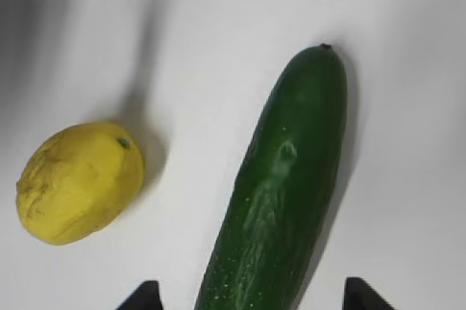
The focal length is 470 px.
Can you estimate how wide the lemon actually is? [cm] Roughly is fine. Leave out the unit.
6

